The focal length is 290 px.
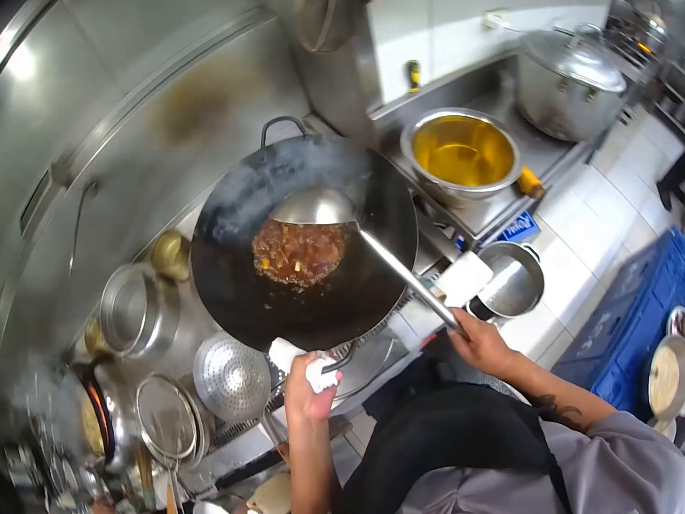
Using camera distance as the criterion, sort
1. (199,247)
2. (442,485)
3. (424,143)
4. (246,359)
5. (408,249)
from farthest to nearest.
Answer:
(246,359)
(424,143)
(199,247)
(408,249)
(442,485)

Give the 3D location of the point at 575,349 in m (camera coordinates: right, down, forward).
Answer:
(1.068, 0.436, 0.975)

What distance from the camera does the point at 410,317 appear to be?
678mm

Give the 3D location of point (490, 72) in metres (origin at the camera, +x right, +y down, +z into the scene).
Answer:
(0.570, -0.753, 0.883)

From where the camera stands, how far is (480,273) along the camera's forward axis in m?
0.665

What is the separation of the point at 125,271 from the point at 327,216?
3.025 ft

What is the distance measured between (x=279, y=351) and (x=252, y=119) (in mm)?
628

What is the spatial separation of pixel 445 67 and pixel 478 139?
0.909 ft

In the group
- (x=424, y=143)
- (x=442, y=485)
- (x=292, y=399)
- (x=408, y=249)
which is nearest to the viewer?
(x=442, y=485)

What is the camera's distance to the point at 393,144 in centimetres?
81.5

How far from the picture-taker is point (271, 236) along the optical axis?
2.036ft

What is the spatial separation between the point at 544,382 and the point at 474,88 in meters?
1.071

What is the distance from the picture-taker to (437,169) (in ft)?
2.294

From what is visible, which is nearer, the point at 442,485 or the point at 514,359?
the point at 442,485

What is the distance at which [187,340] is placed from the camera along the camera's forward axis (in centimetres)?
89.4

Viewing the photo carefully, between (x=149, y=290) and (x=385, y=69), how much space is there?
980 mm

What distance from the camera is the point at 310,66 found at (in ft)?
2.564

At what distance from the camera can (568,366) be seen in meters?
0.885

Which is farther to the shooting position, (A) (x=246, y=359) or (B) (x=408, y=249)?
(A) (x=246, y=359)

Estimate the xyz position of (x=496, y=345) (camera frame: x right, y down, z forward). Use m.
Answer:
(0.245, 0.145, 0.405)

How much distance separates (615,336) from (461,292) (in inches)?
29.88

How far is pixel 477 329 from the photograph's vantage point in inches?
16.49
